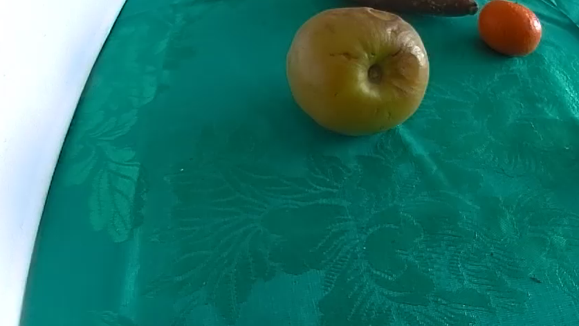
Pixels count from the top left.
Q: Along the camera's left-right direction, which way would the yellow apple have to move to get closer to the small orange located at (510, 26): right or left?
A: right
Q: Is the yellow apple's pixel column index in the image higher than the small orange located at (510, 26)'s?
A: no
